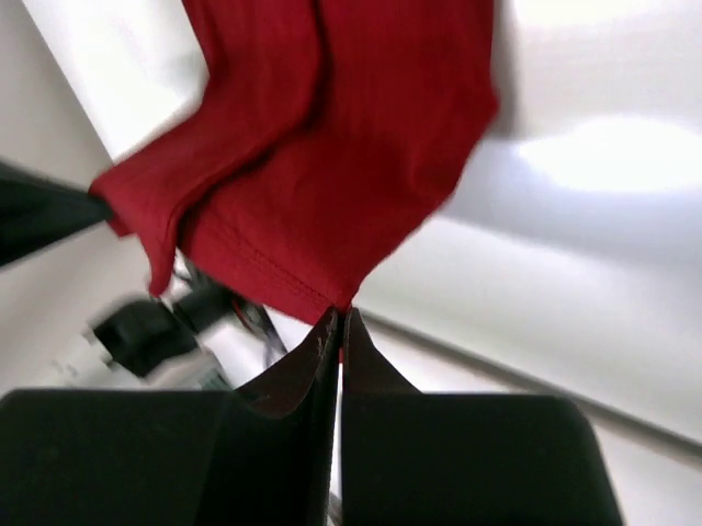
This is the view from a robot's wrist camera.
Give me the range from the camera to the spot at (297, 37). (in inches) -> The spot at (297, 37) sits about 8.4 in away.
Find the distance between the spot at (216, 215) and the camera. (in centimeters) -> 19.9 cm.
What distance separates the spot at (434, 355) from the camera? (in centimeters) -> Somewhere near 30.3 cm.
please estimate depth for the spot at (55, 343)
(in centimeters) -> Maybe 68.7 cm.
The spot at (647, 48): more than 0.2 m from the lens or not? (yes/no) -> No
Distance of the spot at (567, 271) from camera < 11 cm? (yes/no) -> No
